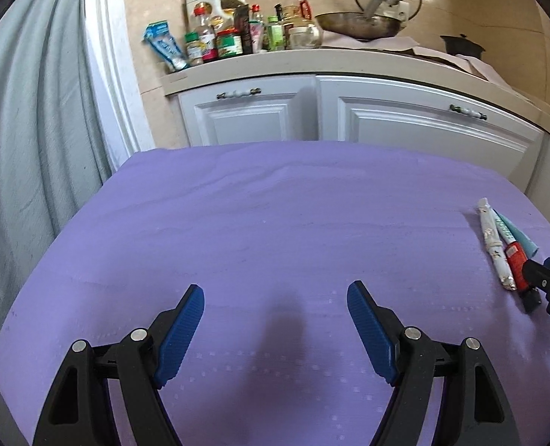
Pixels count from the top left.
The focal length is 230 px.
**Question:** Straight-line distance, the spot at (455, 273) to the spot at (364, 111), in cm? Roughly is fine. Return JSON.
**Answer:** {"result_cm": 44}

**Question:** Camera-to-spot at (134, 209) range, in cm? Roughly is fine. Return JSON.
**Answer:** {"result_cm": 27}

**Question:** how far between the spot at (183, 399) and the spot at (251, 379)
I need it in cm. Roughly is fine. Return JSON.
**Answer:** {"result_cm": 5}

